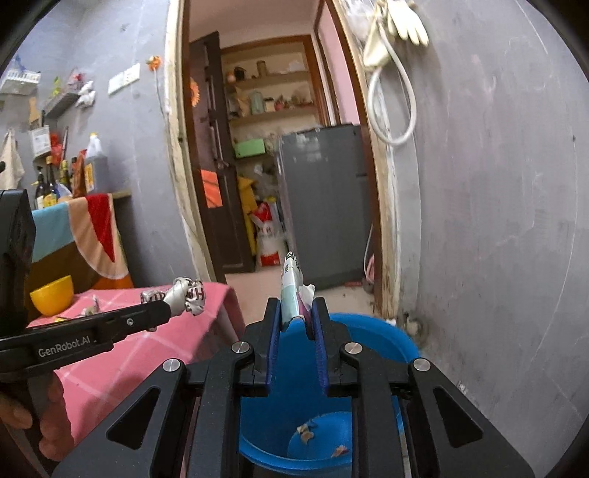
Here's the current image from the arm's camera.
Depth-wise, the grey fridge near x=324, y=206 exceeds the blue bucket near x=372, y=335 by 79.7 centimetres.
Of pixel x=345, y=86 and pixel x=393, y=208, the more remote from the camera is pixel x=345, y=86.
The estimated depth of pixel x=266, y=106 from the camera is 175.0 centimetres.
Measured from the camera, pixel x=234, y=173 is 149.4 centimetres away.
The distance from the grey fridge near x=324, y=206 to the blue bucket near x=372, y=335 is 86.5 centimetres.
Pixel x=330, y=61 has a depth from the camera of 133.4 centimetres.
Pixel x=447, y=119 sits 44.8 centimetres from the camera.
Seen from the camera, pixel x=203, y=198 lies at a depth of 82.8 centimetres.
